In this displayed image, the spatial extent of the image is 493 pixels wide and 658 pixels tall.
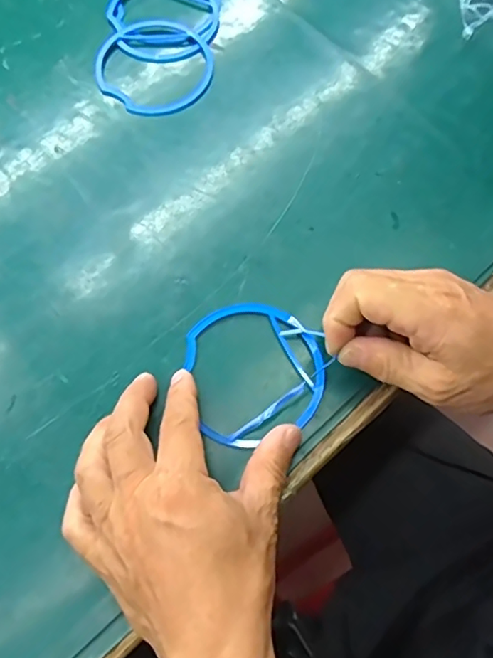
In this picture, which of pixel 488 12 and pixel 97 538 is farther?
pixel 488 12

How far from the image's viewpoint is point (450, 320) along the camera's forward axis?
278 mm

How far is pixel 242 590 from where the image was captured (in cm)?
25.8

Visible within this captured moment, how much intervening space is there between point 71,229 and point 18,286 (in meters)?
0.06

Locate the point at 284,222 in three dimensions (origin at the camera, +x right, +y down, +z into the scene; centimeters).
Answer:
(2.8, -7.7, 39.3)

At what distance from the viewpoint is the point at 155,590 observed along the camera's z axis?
26.3cm

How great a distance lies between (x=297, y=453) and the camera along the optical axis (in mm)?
333

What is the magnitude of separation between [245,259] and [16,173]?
0.19 metres

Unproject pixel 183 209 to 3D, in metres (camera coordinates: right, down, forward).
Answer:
(-0.045, -0.087, 0.397)

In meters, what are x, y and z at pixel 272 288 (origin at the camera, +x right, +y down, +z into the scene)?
(0.018, -0.028, 0.376)

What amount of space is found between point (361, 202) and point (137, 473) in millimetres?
247

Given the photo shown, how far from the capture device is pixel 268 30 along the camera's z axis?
45.6cm

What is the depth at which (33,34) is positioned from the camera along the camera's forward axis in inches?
18.09

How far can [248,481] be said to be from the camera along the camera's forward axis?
304 mm

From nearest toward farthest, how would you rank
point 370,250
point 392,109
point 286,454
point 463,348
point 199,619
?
point 199,619, point 463,348, point 286,454, point 370,250, point 392,109

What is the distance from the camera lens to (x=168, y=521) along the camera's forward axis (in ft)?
0.87

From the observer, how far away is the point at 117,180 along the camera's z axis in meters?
0.41

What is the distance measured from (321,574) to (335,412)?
0.66 metres

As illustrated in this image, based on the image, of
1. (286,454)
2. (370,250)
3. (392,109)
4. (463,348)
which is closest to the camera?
(463,348)

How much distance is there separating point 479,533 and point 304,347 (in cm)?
28.0

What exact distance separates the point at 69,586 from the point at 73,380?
120mm

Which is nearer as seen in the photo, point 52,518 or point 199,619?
point 199,619
